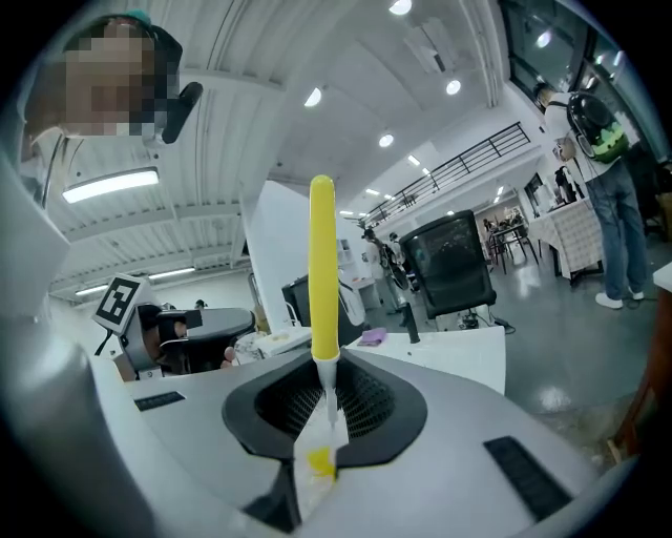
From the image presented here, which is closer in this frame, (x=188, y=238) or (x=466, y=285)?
(x=466, y=285)

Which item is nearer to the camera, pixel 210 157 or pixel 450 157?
pixel 210 157

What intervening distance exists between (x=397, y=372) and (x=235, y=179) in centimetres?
254.6

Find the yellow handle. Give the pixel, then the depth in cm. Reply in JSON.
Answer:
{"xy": [323, 274], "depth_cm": 7.9}

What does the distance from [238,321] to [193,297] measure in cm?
481.7

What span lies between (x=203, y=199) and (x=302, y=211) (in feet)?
6.46

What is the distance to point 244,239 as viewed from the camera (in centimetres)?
310.9

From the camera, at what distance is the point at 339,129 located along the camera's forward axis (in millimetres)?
3845

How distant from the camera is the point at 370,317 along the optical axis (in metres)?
2.91

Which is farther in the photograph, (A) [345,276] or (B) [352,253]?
(B) [352,253]

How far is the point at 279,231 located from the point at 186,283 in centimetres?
317.5

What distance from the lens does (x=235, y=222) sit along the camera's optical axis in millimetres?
2583

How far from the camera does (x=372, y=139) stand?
14.136 feet

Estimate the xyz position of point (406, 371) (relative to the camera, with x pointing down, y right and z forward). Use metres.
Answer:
(0.052, 0.037, 0.069)

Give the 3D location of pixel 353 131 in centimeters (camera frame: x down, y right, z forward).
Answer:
(-430.3, 60.0, 398.7)

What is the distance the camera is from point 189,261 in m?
2.87

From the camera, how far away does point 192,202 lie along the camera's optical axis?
5.746ft

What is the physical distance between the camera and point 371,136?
418.8 cm
